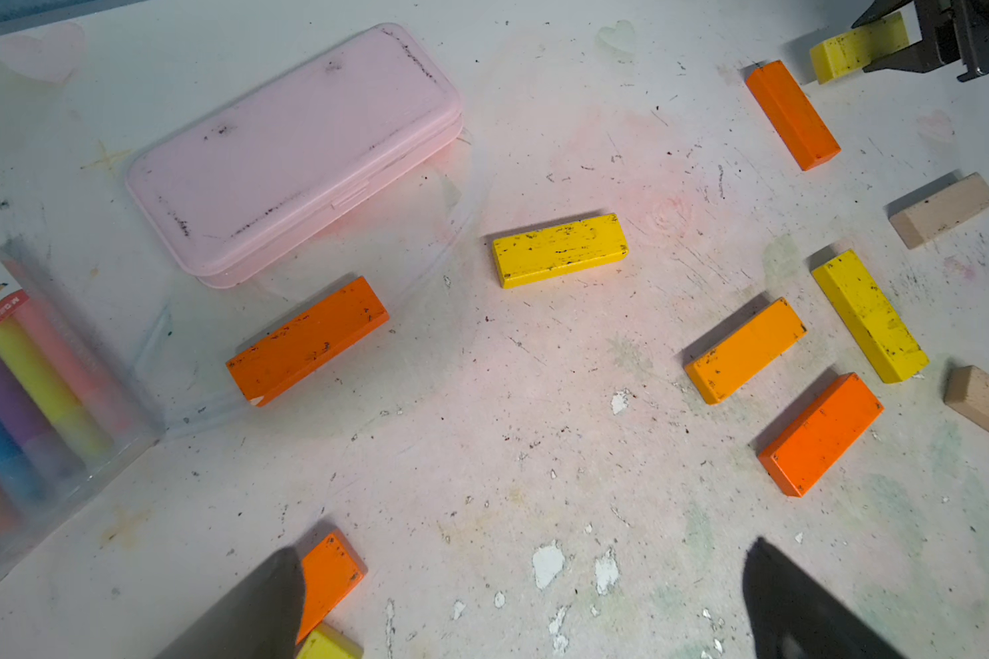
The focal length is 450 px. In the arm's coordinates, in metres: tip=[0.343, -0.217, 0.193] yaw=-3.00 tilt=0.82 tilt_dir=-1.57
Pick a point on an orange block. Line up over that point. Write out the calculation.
Orange block: pixel (810, 446)
Where the gripper would land: (478, 494)
Offset right in the picture ≈ 0.209 m
Offset up in the picture ≈ 0.025 m
Picture right, in the arm's axes = (cos(yaw), sin(yaw)) = (cos(-3.00), sin(-3.00)) = (-0.990, -0.141)
Picture up, in the arm's axes = (-sin(yaw), cos(yaw)) = (0.141, -0.990)
Move = offset right × picture right + offset up × picture up = 0.209 × (-0.990, -0.141) + 0.025 × (0.141, -0.990) = (-0.203, -0.054) m
New position = tip + move = (0.343, -0.217) + (-0.203, -0.054) = (0.140, -0.271) m
Distance to move = √((-0.203)² + (-0.054)²) = 0.210 m
Lined up before moving (within 0.02 m)? 0.210 ≥ 0.02, so no
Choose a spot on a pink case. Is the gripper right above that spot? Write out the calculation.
Pink case: pixel (255, 177)
Where the gripper would land: (478, 494)
Offset right in the picture ≈ -0.141 m
Offset up in the picture ≈ 0.169 m
Picture right, in the arm's axes = (cos(yaw), sin(yaw)) = (cos(-3.00), sin(-3.00)) = (-0.990, -0.141)
Picture up, in the arm's axes = (-sin(yaw), cos(yaw)) = (0.141, -0.990)
Move = offset right × picture right + offset up × picture up = -0.141 × (-0.990, -0.141) + 0.169 × (0.141, -0.990) = (0.163, -0.147) m
New position = tip + move = (0.343, -0.217) + (0.163, -0.147) = (0.506, -0.364) m
Distance to move = √(0.163² + (-0.147)²) = 0.219 m
Lined up (within 0.02 m)? 0.219 ≥ 0.02, so no
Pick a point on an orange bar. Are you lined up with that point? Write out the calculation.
Orange bar: pixel (779, 94)
Where the gripper would land: (478, 494)
Offset right in the picture ≈ 0.229 m
Offset up in the picture ≈ 0.276 m
Picture right, in the arm's axes = (cos(yaw), sin(yaw)) = (cos(-3.00), sin(-3.00)) = (-0.990, -0.141)
Picture up, in the arm's axes = (-sin(yaw), cos(yaw)) = (0.141, -0.990)
Move = offset right × picture right + offset up × picture up = 0.229 × (-0.990, -0.141) + 0.276 × (0.141, -0.990) = (-0.188, -0.306) m
New position = tip + move = (0.343, -0.217) + (-0.188, -0.306) = (0.155, -0.523) m
Distance to move = √((-0.188)² + (-0.306)²) = 0.359 m
Lined up (within 0.02 m)? 0.359 ≥ 0.02, so no
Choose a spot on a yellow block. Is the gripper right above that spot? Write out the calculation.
Yellow block: pixel (867, 313)
Where the gripper would land: (478, 494)
Offset right in the picture ≈ 0.269 m
Offset up in the picture ≈ 0.109 m
Picture right, in the arm's axes = (cos(yaw), sin(yaw)) = (cos(-3.00), sin(-3.00)) = (-0.990, -0.141)
Picture up, in the arm's axes = (-sin(yaw), cos(yaw)) = (0.141, -0.990)
Move = offset right × picture right + offset up × picture up = 0.269 × (-0.990, -0.141) + 0.109 × (0.141, -0.990) = (-0.251, -0.146) m
New position = tip + move = (0.343, -0.217) + (-0.251, -0.146) = (0.092, -0.363) m
Distance to move = √((-0.251)² + (-0.146)²) = 0.290 m
Lined up (within 0.02 m)? 0.290 ≥ 0.02, so no
